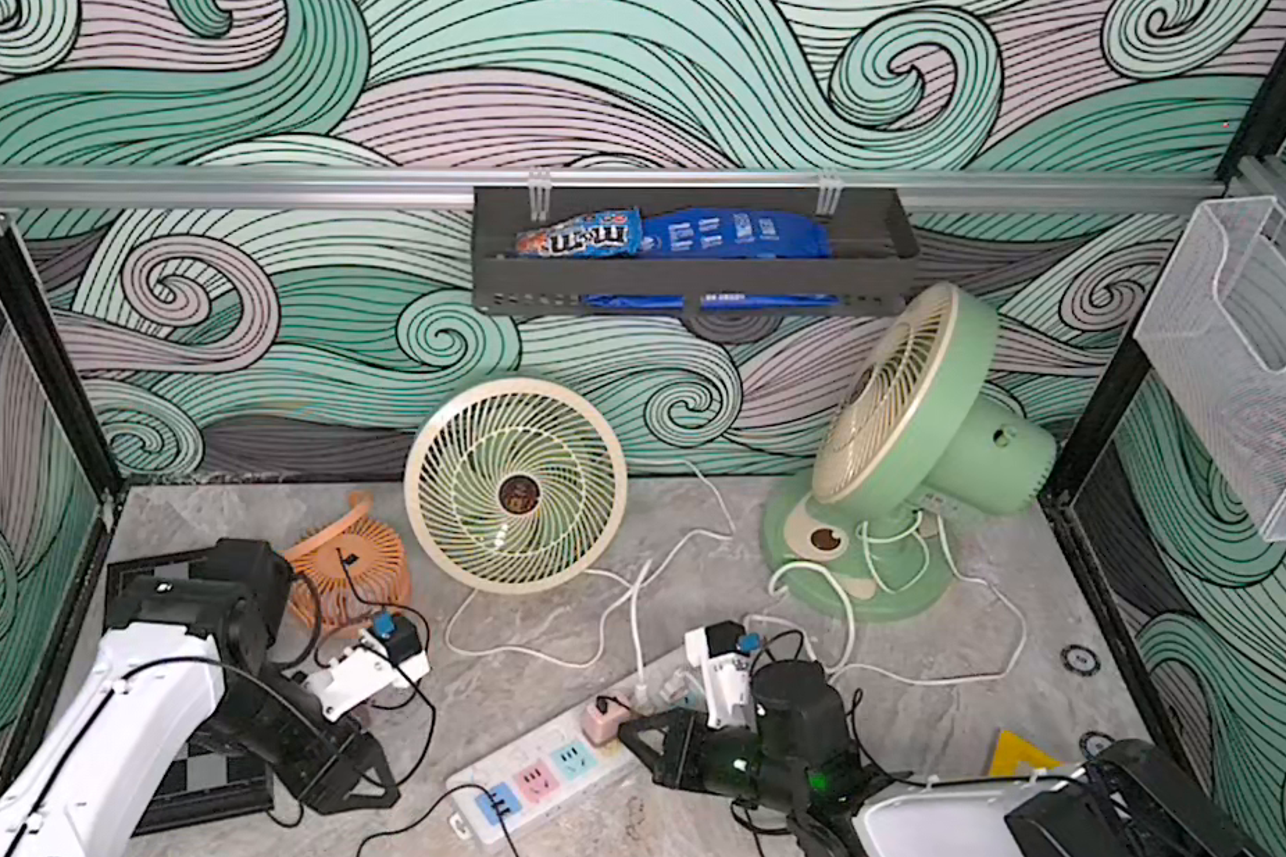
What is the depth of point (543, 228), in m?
0.95
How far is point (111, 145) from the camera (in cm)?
95.8
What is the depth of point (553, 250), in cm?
93.7
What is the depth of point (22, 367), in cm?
109.4
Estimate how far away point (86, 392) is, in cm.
117.3
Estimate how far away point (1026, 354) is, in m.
1.14
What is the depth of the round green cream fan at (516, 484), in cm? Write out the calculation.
Physical size ≈ 22.9 cm
Opposite edges: (440, 408), (593, 561)
Size in the image = √((593 - 440)² + (561 - 408)²) = 216 px
Focal length ≈ 1010 px
Depth = focal length × physical size / size in the image = 1010 × 22.9 / 216 = 107.1 cm
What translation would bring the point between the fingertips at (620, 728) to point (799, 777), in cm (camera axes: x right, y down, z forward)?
11.7, 0.6, -18.1
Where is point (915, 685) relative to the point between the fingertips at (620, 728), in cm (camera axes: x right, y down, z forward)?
31.7, -2.4, 12.8
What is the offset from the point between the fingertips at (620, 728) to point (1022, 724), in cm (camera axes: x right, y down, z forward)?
41.2, 1.2, 9.5
